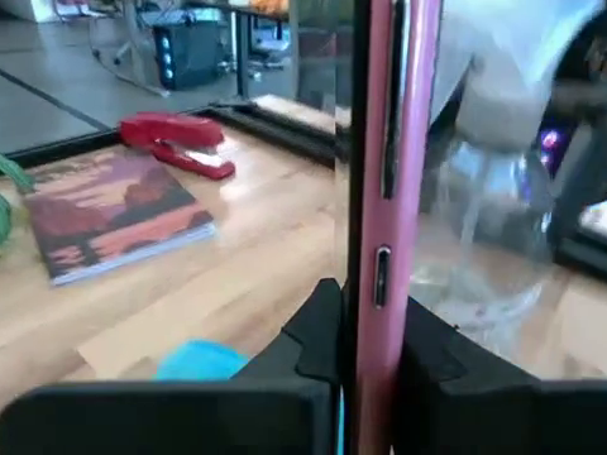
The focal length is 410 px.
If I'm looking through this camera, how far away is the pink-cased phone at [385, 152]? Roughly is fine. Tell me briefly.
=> Maybe 60 millimetres.
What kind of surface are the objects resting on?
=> A light wooden tabletop
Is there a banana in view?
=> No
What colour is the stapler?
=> Red
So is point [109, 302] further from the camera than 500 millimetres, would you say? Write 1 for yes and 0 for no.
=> 0
